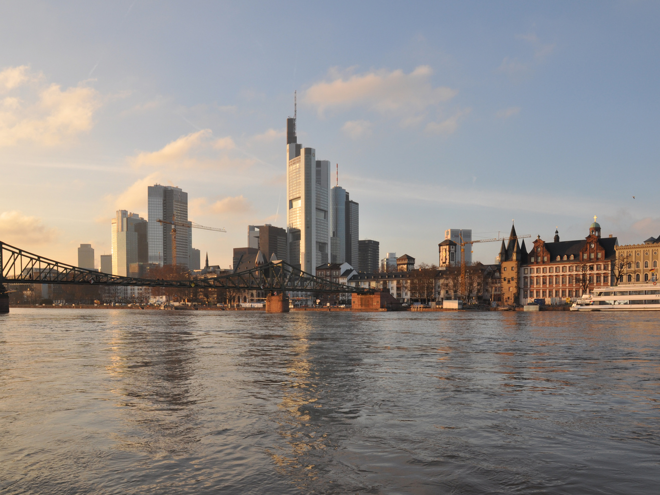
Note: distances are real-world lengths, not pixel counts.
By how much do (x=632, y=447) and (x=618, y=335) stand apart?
40711mm

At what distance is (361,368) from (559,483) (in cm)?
1675

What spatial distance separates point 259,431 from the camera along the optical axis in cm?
1330

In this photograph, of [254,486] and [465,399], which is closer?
[254,486]

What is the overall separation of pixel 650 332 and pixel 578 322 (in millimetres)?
24728

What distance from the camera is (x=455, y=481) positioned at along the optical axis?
9752mm

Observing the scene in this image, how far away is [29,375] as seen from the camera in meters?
23.8

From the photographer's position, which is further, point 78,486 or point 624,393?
point 624,393

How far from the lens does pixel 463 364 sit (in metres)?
27.7

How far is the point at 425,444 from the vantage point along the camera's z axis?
39.7 ft

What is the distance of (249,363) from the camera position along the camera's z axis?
28654 millimetres

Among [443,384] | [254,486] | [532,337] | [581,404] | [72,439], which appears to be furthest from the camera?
[532,337]

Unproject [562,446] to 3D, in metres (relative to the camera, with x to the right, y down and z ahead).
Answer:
(5.07, 4.34, 11.91)

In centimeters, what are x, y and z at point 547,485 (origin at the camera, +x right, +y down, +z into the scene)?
(379, 415, 950)

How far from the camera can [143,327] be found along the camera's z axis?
234ft

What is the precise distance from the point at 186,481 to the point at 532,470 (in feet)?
21.0

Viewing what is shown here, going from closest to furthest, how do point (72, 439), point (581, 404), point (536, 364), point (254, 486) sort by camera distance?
point (254, 486)
point (72, 439)
point (581, 404)
point (536, 364)

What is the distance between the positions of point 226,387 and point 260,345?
2154cm

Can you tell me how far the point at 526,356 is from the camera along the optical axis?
3131 centimetres

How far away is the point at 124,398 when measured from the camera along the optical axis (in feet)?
58.8

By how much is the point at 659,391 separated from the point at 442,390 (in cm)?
746

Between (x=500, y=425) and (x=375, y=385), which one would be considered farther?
(x=375, y=385)

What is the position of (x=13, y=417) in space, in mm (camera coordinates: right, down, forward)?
(-8565, 4602, 15170)
